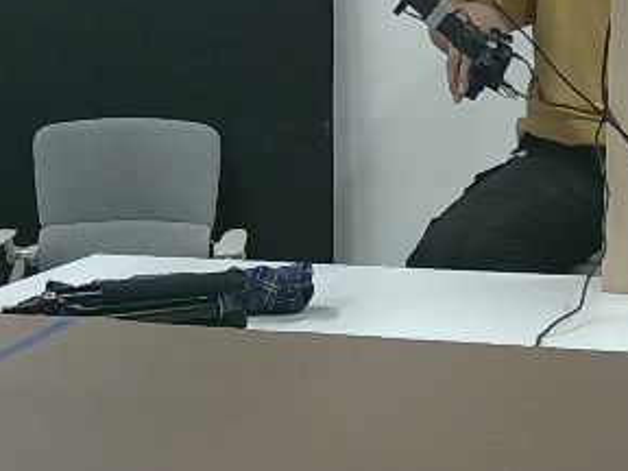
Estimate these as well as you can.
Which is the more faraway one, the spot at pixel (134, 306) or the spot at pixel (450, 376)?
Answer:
the spot at pixel (134, 306)
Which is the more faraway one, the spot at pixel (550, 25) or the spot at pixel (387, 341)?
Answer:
the spot at pixel (550, 25)
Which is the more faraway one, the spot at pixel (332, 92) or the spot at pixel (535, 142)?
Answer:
the spot at pixel (332, 92)
